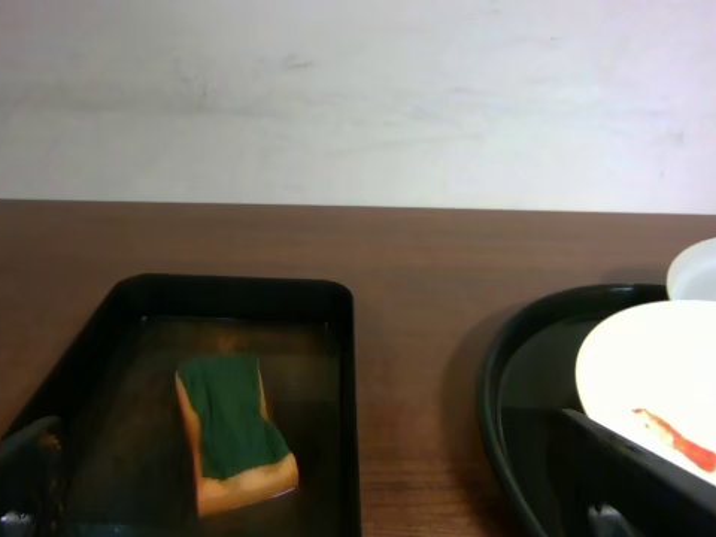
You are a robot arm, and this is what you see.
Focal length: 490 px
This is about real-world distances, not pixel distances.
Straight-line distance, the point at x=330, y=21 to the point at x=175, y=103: 20.5 cm.
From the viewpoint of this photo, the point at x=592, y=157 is 62.4 cm away.
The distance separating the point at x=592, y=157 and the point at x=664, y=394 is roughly 36.3 cm.
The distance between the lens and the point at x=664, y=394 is 34.9 cm.
